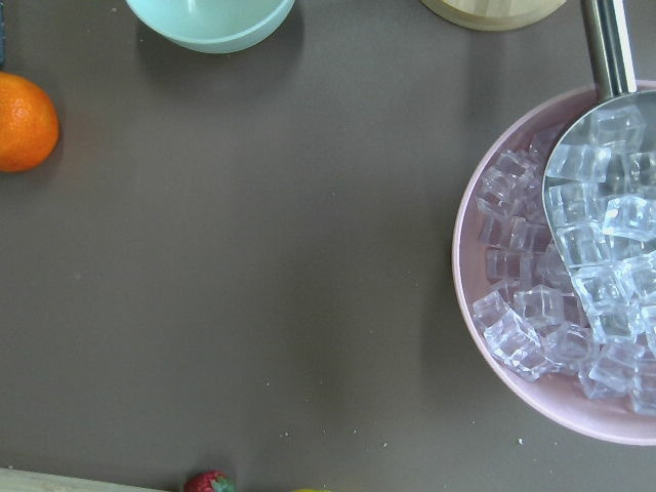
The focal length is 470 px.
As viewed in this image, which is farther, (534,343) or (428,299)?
(428,299)

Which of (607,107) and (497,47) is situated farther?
(497,47)

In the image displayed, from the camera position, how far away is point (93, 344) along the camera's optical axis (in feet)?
1.207

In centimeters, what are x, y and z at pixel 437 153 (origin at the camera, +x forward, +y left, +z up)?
(36.4, -8.3, 7.0)

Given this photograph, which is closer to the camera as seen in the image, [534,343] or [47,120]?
[534,343]

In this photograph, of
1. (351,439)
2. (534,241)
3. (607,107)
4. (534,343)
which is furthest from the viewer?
(351,439)

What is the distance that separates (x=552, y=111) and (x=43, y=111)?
0.350 m

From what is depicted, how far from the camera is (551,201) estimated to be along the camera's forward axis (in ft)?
0.883

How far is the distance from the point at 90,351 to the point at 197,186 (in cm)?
15.2

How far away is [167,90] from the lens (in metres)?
0.380

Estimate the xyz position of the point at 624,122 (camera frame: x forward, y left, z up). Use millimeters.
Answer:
(265, -166, 68)

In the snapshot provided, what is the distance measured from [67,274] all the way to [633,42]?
47.6cm

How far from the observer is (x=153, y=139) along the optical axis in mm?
377

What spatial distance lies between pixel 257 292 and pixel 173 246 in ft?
0.248

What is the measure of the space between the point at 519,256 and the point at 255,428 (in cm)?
22.8

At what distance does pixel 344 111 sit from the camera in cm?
37.1

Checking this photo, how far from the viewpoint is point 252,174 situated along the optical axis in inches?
14.60

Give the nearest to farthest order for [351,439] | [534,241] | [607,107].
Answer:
1. [607,107]
2. [534,241]
3. [351,439]

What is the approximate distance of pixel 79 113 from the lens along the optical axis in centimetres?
38.2

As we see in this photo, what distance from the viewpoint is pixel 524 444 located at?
1.133 feet

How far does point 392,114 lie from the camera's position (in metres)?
0.368

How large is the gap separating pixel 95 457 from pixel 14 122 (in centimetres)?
25.5

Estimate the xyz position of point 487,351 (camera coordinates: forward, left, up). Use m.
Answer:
(0.258, -0.086, -0.058)
